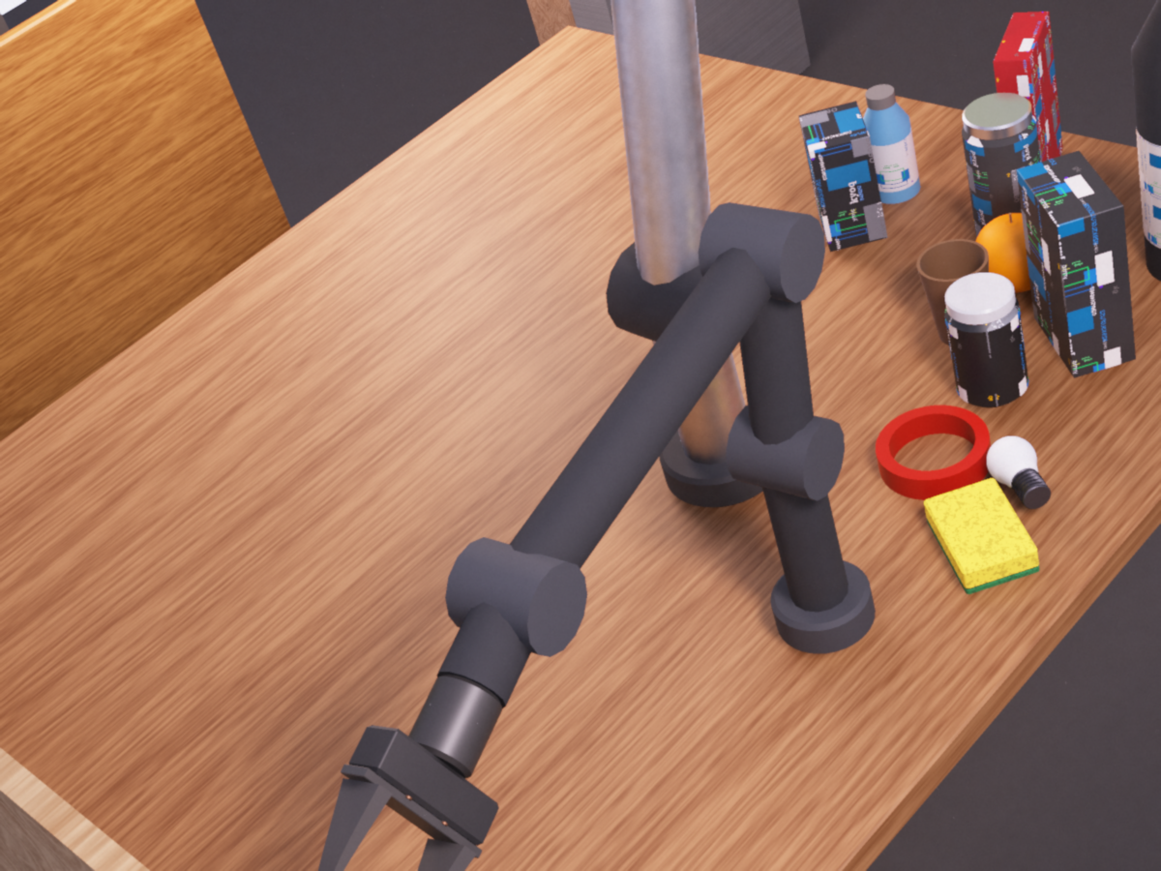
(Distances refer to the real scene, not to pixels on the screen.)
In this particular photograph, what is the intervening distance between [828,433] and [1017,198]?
534 millimetres

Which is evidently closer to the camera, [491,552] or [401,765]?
[401,765]

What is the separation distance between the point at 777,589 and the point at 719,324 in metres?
0.327

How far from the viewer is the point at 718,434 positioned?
1613 mm

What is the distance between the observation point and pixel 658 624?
1.549 metres

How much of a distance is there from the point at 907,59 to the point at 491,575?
3126 millimetres

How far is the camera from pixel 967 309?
5.209 ft

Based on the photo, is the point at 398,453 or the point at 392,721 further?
the point at 398,453

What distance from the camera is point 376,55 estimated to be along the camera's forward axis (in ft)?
15.546

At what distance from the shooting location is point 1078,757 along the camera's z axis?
249.1 cm

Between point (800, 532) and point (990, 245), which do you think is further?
point (990, 245)

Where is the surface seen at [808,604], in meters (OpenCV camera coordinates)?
(0.184, 0.136, 1.462)

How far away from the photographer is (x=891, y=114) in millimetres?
1883

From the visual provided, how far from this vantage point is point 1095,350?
1637 mm

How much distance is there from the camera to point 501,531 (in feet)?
5.555

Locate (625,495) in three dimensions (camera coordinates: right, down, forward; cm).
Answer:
(3.0, 3.9, 120.1)

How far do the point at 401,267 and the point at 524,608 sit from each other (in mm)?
1021
